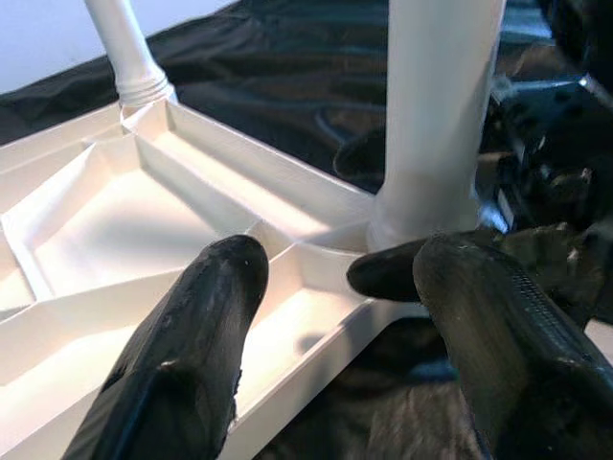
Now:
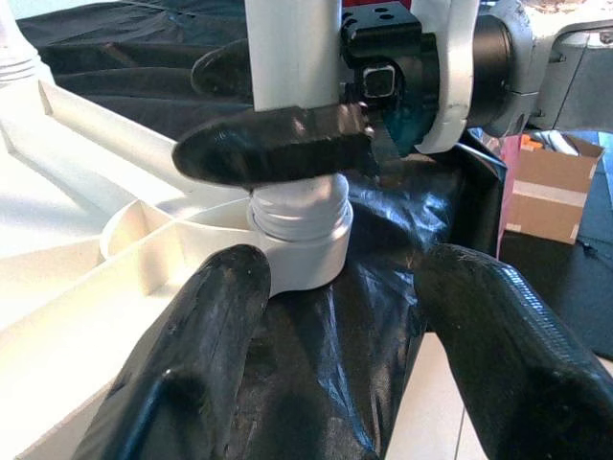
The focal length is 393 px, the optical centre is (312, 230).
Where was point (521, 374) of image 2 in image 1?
on the gripper
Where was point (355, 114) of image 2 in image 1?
moved
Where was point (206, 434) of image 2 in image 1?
on the gripper
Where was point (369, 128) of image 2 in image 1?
moved
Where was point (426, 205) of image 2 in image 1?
hidden
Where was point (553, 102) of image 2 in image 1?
out of view
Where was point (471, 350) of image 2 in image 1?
on the gripper
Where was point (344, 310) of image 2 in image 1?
hidden
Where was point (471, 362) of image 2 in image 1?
on the gripper
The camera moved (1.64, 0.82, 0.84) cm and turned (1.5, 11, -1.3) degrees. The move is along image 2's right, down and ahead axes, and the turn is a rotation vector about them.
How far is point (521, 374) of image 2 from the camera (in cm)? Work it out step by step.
Same point in image 1: it moves with the camera, so can't triangulate
Depth by eye ≈ 6.1 cm
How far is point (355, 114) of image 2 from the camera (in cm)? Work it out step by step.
Same point in image 1: it moved, so can't triangulate
Depth by eye ≈ 13.4 cm
